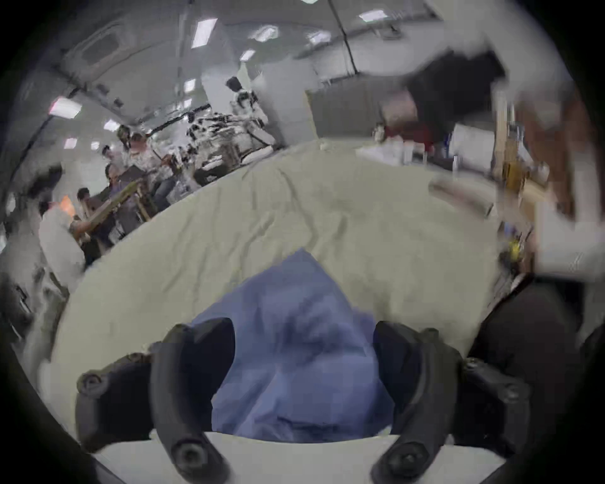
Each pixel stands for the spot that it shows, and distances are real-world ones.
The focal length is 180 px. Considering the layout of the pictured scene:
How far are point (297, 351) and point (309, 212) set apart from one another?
272 mm

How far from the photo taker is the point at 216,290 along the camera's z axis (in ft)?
0.81

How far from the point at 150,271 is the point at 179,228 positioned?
18.6cm

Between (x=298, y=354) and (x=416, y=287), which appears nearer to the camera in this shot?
(x=298, y=354)

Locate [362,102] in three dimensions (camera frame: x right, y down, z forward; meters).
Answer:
(0.311, -0.734, 0.720)

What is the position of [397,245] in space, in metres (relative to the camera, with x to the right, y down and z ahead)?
(0.141, 0.004, 0.245)

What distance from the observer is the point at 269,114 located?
8.985ft

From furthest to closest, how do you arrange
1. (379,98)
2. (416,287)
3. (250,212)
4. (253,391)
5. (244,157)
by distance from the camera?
(244,157)
(379,98)
(250,212)
(416,287)
(253,391)

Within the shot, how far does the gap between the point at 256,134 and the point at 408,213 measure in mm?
2577

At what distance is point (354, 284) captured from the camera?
0.21 metres

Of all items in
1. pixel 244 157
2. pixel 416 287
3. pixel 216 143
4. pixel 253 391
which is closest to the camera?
pixel 253 391

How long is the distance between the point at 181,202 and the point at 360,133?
1038mm

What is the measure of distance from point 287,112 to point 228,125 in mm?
1072

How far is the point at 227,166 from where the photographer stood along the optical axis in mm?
3276

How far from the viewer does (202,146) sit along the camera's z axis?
2834 millimetres

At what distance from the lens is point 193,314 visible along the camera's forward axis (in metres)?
0.22

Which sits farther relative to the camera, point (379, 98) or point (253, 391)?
point (379, 98)

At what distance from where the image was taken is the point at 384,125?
63.4 cm

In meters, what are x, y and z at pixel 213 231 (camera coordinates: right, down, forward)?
(-0.215, -0.027, 0.397)

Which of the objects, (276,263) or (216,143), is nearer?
(276,263)

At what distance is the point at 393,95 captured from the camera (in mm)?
570

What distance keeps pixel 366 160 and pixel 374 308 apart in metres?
0.53

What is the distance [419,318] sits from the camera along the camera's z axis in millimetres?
161
